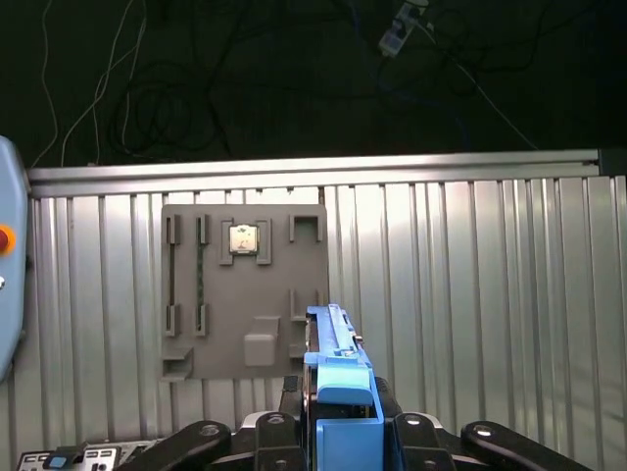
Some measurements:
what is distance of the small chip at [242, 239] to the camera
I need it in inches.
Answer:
18.6in
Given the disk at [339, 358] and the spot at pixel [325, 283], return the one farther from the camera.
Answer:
the spot at pixel [325, 283]
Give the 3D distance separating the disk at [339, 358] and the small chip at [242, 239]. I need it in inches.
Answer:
14.0in
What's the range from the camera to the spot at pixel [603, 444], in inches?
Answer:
20.4in
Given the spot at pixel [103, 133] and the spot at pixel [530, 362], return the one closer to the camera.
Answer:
the spot at pixel [530, 362]
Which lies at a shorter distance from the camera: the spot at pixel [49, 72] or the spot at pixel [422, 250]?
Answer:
the spot at pixel [422, 250]
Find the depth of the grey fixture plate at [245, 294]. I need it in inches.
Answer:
19.0in
